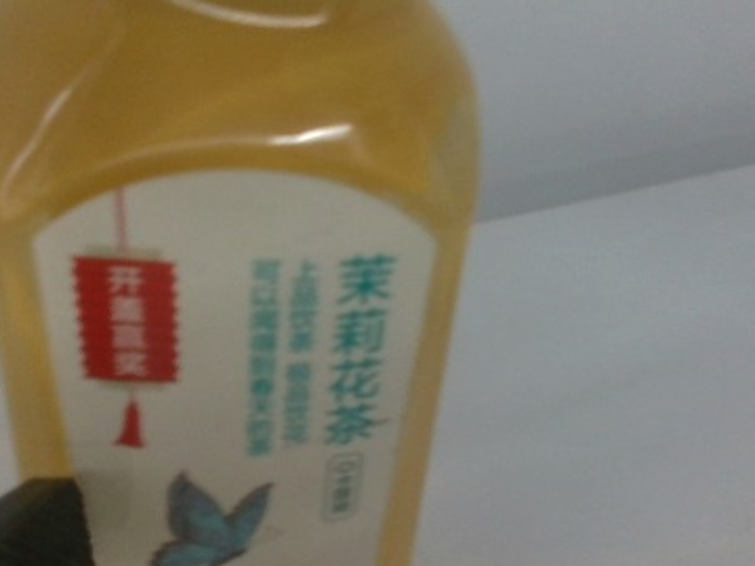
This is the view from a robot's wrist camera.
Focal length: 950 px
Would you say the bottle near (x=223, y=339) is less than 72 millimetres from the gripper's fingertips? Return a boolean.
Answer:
True
